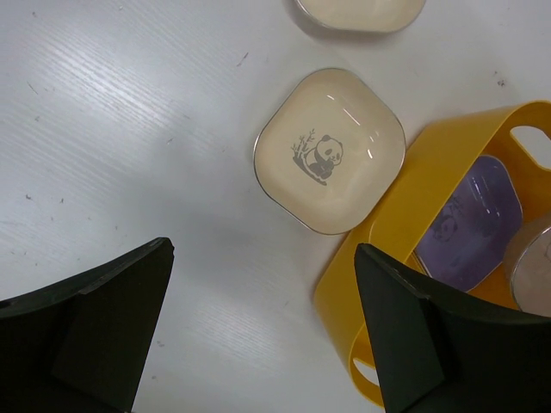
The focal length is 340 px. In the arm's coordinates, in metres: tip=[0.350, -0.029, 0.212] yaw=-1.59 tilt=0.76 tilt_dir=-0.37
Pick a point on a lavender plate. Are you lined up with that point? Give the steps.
Lavender plate: pixel (463, 244)
Going straight down, the gripper lands at: (207, 191)
Offset right in the image ≈ 0.294 m
Offset up in the image ≈ -0.067 m
Image right, in the arm's axes = (cos(yaw), sin(yaw)) = (cos(-1.59), sin(-1.59)) = (-0.019, -1.000)
Image up, in the arm's axes = (-sin(yaw), cos(yaw)) = (1.000, -0.019)
Move = offset right × image right + offset up × image up = 0.294 × (-0.019, -1.000) + (-0.067) × (1.000, -0.019) = (-0.073, -0.293) m
Goal = tip + move = (0.350, -0.029) + (-0.073, -0.293) = (0.277, -0.322) m
Length of the move = √((-0.073)² + (-0.293)²) = 0.302 m
Lined up (within 0.02 m)? 0.302 ≥ 0.02, so no
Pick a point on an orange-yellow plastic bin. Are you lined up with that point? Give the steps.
Orange-yellow plastic bin: pixel (446, 148)
Going straight down, the gripper lands at: (207, 191)
Offset right in the image ≈ 0.214 m
Offset up in the image ≈ 0.045 m
Image right, in the arm's axes = (cos(yaw), sin(yaw)) = (cos(-1.59), sin(-1.59)) = (-0.019, -1.000)
Image up, in the arm's axes = (-sin(yaw), cos(yaw)) = (1.000, -0.019)
Move = offset right × image right + offset up × image up = 0.214 × (-0.019, -1.000) + 0.045 × (1.000, -0.019) = (0.041, -0.215) m
Goal = tip + move = (0.350, -0.029) + (0.041, -0.215) = (0.391, -0.244) m
Length of the move = √(0.041² + (-0.215)²) = 0.219 m
Lined up (within 0.02 m)? 0.219 ≥ 0.02, so no
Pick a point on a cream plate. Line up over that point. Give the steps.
Cream plate: pixel (330, 151)
Going straight down, the gripper lands at: (207, 191)
Offset right in the image ≈ 0.130 m
Offset up in the image ≈ 0.041 m
Image right, in the arm's axes = (cos(yaw), sin(yaw)) = (cos(-1.59), sin(-1.59)) = (-0.019, -1.000)
Image up, in the arm's axes = (-sin(yaw), cos(yaw)) = (1.000, -0.019)
Move = offset right × image right + offset up × image up = 0.130 × (-0.019, -1.000) + 0.041 × (1.000, -0.019) = (0.039, -0.131) m
Goal = tip + move = (0.350, -0.029) + (0.039, -0.131) = (0.389, -0.160) m
Length of the move = √(0.039² + (-0.131)²) = 0.137 m
Already lined up (within 0.02 m)? 0.137 ≥ 0.02, so no
